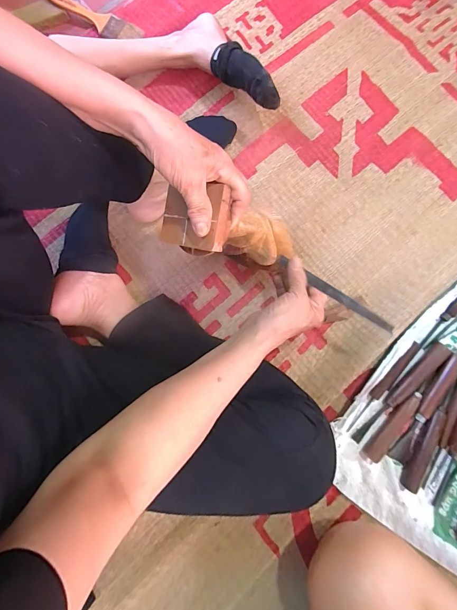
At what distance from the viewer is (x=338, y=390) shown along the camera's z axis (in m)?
0.505

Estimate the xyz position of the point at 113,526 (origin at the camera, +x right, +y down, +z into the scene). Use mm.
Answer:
(-89, 157, 297)

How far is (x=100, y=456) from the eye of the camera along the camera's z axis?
0.334 metres

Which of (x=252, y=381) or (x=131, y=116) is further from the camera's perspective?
(x=252, y=381)

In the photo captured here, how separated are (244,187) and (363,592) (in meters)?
0.435

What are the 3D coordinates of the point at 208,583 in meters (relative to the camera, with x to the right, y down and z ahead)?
(-0.027, 0.354, 0.546)

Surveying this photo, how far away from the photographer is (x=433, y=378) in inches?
20.12

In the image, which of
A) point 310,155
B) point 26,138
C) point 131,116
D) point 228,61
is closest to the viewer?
point 26,138

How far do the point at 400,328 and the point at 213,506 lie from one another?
12.98 inches

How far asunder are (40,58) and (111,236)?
1.028 feet

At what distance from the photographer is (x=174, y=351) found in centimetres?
45.8

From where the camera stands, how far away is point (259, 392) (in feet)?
1.367

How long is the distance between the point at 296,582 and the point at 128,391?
363mm

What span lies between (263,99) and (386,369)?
42.0 centimetres

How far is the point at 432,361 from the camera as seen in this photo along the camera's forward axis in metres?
0.507

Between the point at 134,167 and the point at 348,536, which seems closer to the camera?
the point at 134,167

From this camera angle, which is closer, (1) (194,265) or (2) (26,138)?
(2) (26,138)

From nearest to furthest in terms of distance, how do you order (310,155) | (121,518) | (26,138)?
1. (26,138)
2. (121,518)
3. (310,155)

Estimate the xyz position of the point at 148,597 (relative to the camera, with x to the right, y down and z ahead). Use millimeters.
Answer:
(-108, 366, 543)

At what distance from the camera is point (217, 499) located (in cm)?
42.7

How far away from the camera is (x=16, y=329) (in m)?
0.344

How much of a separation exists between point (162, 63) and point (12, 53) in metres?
0.330

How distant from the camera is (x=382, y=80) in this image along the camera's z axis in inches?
19.02
